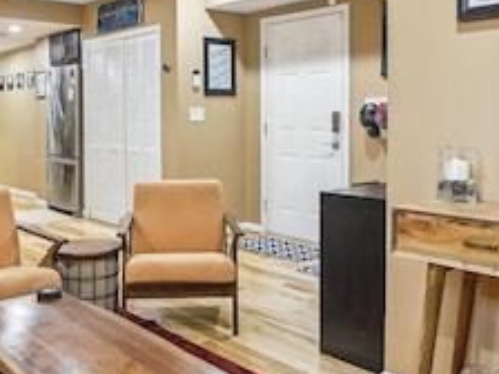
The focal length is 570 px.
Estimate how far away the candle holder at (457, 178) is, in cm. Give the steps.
Edge pixels: (457, 147), (457, 202)
Physical span ≈ 21.6 cm
Apparent span = 202 - 147 = 55 px
Distance from the camera = focal length · physical span / apparent span = 570 · 21.6 / 55 = 223.9 cm
